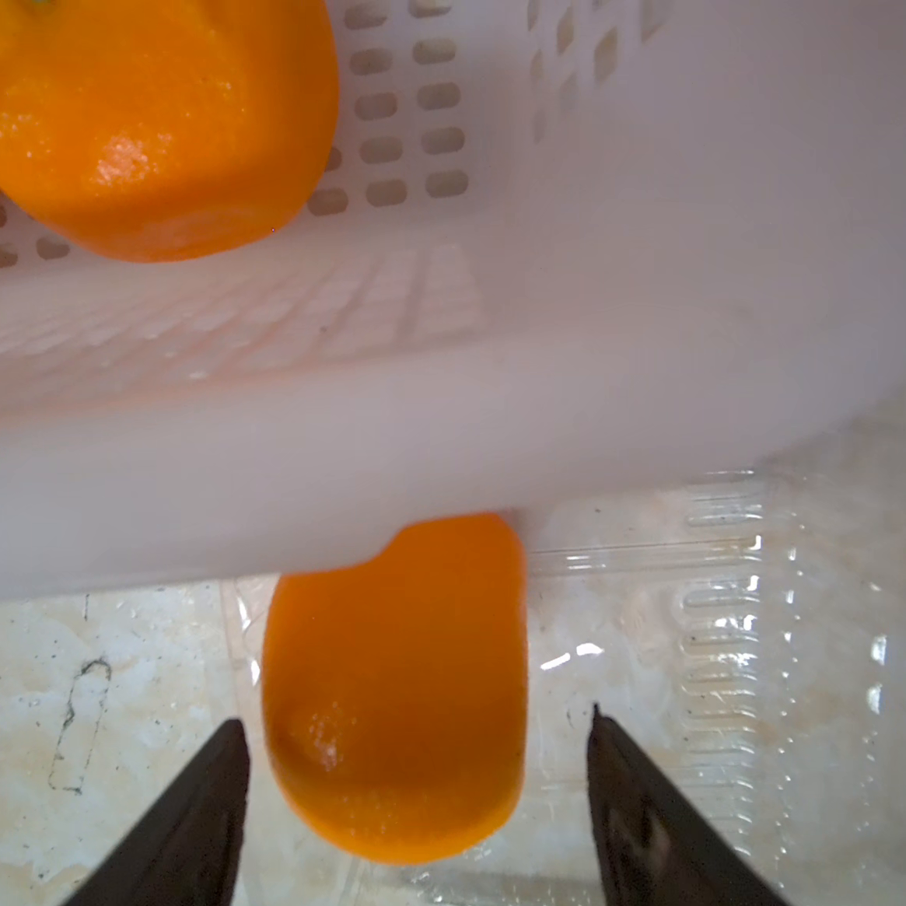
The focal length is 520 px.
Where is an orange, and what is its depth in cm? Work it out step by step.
Pixel: (392, 655)
Edges: (261, 693), (526, 688)
Size in the image = sqrt((526 - 261)^2 + (693 - 688)^2) = 265 px
Physical size ≈ 5.9 cm
Distance from the camera = focal length * physical size / size in the image = 520 * 5.9 / 265 = 11.6 cm
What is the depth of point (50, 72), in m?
0.093
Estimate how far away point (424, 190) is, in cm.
14.5
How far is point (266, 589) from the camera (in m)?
0.172
